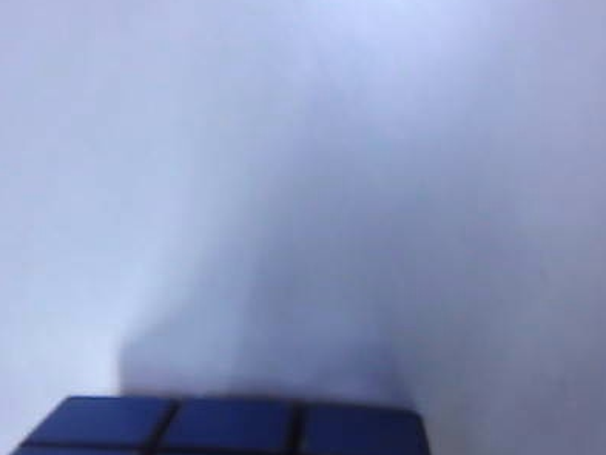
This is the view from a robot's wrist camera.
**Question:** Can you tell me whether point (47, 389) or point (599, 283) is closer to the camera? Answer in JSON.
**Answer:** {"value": "point (599, 283)"}

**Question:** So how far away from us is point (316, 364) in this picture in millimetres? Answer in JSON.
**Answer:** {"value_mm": 115}

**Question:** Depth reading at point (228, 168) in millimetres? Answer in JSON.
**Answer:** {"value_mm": 113}

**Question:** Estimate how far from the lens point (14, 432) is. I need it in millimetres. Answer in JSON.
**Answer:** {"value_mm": 128}

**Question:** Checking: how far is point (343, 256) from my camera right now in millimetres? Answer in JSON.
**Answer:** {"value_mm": 111}

